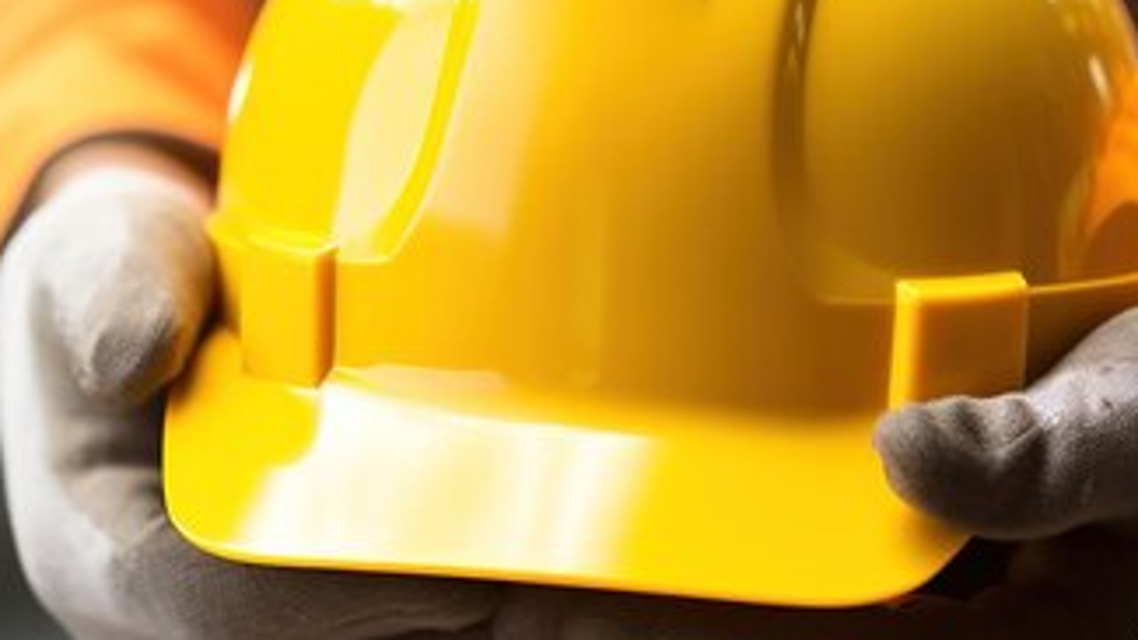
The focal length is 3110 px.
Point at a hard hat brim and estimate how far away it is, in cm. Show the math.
Location: (537, 491)
Opposite edges: (166, 449), (964, 540)
Apparent size = √((964 - 166)² + (540 - 449)²) = 803 px
True size ≈ 18.4 cm
Distance = focal length · true size / apparent size = 3110 · 18.4 / 803 = 71.3 cm
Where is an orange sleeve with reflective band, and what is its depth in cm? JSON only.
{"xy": [54, 64], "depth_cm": 91.0}
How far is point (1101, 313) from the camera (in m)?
0.743
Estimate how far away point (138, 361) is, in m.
0.753
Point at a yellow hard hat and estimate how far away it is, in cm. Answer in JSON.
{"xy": [663, 176], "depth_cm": 71.0}
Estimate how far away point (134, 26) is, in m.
0.937
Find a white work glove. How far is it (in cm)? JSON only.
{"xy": [1090, 585], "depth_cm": 70.8}
